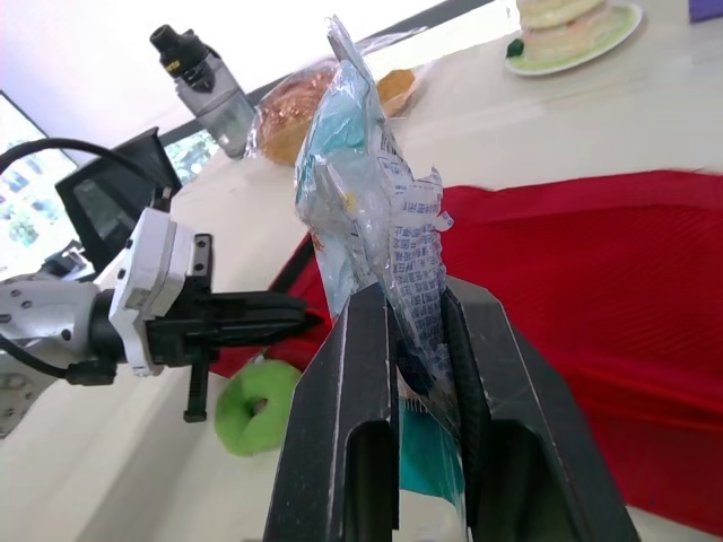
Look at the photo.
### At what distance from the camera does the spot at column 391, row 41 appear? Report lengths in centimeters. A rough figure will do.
About 71 cm

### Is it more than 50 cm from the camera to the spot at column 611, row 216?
Nope

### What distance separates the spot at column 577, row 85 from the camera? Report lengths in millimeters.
About 373 mm

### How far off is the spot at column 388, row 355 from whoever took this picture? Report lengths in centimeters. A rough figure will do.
About 7 cm

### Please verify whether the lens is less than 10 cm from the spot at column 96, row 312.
Nope

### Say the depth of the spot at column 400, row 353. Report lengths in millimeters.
About 79 mm

